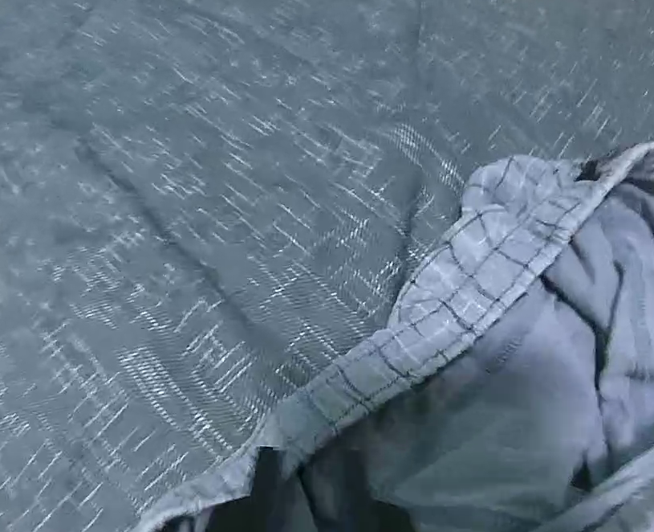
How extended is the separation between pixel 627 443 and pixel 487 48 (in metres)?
0.213

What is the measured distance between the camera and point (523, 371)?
5.21 inches

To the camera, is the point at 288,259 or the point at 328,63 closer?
the point at 288,259

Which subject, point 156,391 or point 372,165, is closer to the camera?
point 156,391

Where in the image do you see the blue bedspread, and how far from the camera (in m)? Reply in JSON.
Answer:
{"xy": [64, 231], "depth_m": 0.196}

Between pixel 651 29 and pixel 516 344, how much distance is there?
0.298 m

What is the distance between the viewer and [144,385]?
0.163 metres

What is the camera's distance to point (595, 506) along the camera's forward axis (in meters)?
0.107

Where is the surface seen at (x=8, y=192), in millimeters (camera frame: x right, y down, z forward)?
(-159, -42, 212)

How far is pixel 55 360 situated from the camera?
0.168 m

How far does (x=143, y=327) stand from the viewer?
17.4 cm

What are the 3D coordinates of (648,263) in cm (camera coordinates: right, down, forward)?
(11.3, -0.4, 14.9)

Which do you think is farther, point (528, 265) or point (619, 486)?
point (528, 265)

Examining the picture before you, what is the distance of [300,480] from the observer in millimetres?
122

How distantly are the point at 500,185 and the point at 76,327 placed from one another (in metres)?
0.167

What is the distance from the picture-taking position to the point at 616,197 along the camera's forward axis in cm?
15.9

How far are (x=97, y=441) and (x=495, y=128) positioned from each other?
0.213m

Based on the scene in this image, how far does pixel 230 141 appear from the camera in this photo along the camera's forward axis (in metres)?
0.215
